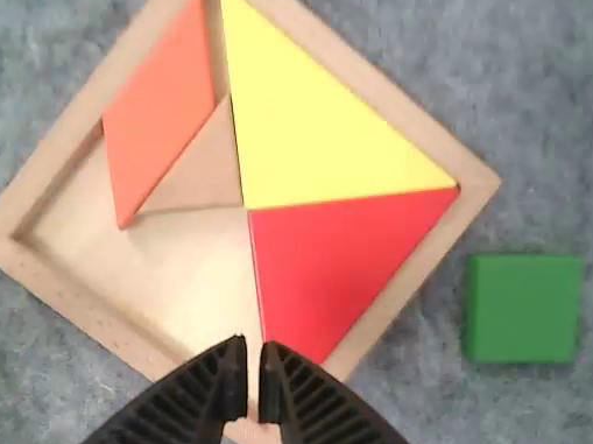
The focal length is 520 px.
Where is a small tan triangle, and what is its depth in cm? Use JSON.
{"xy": [193, 177], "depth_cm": 16.6}
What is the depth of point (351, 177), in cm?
16.7
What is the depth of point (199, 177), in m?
0.166
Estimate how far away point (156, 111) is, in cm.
16.3
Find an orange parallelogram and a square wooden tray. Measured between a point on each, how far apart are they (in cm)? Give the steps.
Orange parallelogram: at (159, 107), depth ≈ 16.3 cm
Square wooden tray: at (77, 300), depth ≈ 16.9 cm
Offset in the image plane ≈ 6.6 cm
Depth offset = 16.9 - 16.3 = 0.6 cm
Distance = √(offset in the image plane² + depth offset²) = √(6.6² + 0.6²) = 6.6 cm
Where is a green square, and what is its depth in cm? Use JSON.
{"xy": [522, 308], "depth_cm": 17.5}
